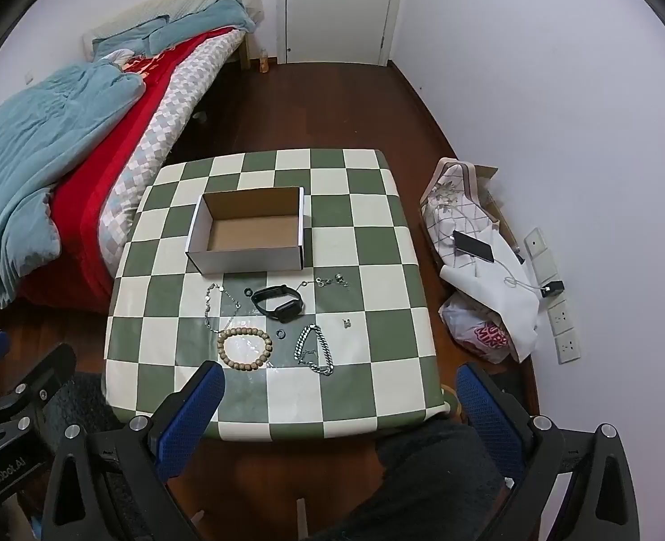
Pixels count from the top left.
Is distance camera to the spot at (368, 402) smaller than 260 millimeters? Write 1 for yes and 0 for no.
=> 0
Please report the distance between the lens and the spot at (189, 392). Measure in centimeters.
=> 7.8 centimeters
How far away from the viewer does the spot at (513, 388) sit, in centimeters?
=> 76.2 centimeters
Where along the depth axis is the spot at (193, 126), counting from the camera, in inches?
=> 53.8 inches
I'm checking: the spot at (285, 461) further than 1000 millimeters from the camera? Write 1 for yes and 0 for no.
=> 0
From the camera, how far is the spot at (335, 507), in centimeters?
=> 58.8 centimeters
